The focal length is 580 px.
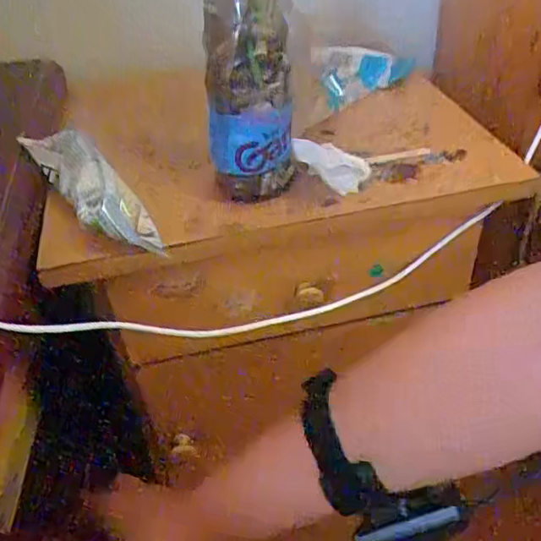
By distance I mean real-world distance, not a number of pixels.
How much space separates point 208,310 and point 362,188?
168 mm

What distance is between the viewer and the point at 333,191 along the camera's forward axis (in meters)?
0.461

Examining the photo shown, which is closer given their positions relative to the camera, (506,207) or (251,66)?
(251,66)

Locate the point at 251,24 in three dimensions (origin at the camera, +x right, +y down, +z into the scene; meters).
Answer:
(-0.012, -0.159, 0.373)

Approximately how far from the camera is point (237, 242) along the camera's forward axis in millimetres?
462

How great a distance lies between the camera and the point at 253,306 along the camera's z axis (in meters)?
0.506

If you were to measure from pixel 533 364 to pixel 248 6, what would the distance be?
275 millimetres

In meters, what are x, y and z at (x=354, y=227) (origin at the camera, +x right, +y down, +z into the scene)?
(0.068, -0.035, 0.470)

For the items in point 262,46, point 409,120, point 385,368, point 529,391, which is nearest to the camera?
point 529,391

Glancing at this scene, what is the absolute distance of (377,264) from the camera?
499 millimetres

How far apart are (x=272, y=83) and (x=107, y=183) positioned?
5.57 inches

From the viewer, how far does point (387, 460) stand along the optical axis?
0.321 m

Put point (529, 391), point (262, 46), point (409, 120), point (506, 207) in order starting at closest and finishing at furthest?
point (529, 391) < point (262, 46) < point (506, 207) < point (409, 120)

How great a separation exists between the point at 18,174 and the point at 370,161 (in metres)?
0.286

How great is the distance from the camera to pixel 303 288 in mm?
504

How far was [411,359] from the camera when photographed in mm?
307

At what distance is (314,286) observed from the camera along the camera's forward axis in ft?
1.652

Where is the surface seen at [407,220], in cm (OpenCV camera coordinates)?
(11.2, -4.1, 47.2)

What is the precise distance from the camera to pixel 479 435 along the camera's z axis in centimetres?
30.1

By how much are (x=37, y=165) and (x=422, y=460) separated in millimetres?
379

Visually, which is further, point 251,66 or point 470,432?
point 251,66

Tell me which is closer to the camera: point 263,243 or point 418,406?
point 418,406

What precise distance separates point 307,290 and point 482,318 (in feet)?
0.733
